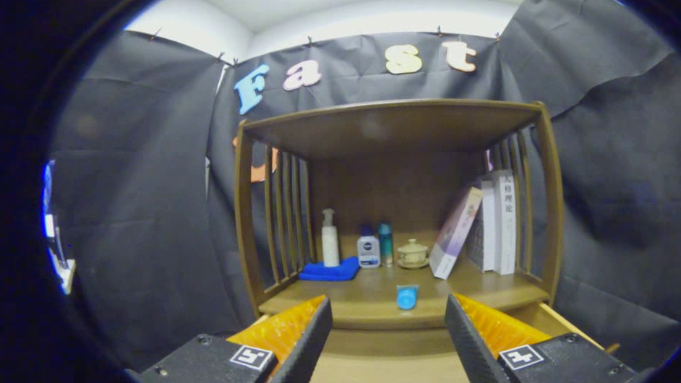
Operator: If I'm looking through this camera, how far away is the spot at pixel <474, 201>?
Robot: About 43.8 centimeters.
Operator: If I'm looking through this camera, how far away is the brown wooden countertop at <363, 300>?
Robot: About 38.8 centimeters.
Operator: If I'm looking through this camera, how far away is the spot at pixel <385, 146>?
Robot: About 57.9 centimeters.
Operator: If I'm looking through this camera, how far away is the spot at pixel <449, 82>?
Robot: About 108.3 centimeters.
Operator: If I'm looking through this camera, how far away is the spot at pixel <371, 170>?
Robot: About 68.0 centimeters.
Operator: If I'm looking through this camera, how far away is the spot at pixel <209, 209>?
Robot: About 114.4 centimeters.
